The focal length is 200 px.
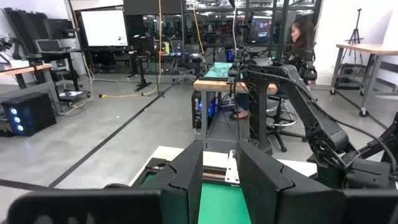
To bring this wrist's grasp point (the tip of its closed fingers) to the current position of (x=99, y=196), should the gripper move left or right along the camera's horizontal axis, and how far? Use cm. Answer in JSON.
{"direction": "left", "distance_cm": 2.8}

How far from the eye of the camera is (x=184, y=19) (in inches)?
176.05

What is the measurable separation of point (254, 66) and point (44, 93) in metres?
3.141

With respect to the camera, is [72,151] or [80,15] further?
[80,15]

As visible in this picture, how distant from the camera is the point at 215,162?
0.770 m

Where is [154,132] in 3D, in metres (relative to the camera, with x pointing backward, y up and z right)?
(-2.668, -0.250, -0.616)

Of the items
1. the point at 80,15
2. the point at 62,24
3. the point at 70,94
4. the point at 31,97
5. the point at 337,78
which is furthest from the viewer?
the point at 80,15

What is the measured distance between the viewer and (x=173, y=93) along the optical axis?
4.146 meters

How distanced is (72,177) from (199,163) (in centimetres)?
225.5

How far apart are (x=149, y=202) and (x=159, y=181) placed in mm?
28

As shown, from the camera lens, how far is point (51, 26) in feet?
10.169

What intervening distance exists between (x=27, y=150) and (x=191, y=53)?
3.129 meters

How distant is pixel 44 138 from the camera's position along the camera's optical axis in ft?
8.377

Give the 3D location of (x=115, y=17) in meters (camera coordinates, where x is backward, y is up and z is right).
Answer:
(-4.700, 2.261, -2.016)

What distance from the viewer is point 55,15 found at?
171.71 inches

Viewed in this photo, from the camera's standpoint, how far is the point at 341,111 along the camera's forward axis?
3.286 meters

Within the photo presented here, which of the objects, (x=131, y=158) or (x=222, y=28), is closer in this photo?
(x=131, y=158)

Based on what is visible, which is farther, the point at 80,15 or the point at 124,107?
the point at 80,15

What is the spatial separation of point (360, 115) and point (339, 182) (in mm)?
3480

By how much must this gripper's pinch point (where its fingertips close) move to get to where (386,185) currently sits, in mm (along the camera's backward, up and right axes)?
(-261, -114, 333)

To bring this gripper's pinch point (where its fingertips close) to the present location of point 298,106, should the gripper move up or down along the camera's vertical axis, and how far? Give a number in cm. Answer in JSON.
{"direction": "up", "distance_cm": 3.6}

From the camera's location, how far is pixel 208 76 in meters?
2.038

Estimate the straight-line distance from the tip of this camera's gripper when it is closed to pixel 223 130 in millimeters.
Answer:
2172

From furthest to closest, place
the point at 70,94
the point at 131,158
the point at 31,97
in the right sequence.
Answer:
the point at 70,94 > the point at 31,97 > the point at 131,158

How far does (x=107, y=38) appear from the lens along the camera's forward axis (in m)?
4.899

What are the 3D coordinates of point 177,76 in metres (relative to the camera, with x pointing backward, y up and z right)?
(-4.854, 0.907, -0.566)

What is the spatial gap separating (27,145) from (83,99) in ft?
5.018
